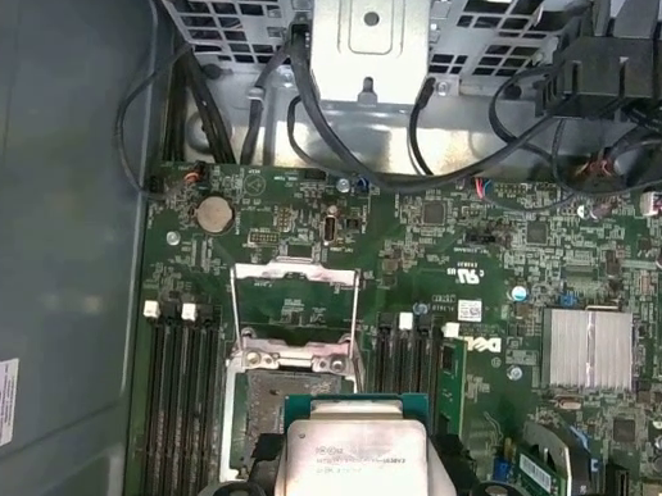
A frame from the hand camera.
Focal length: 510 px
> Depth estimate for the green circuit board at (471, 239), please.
Approx. 28.2 centimetres
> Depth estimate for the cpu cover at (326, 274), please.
Approx. 23.8 centimetres
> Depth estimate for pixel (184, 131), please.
Approx. 30.9 centimetres
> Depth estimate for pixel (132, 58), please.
Approx. 26.5 centimetres
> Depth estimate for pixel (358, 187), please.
Approx. 27.9 centimetres
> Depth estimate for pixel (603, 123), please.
Approx. 27.3 centimetres
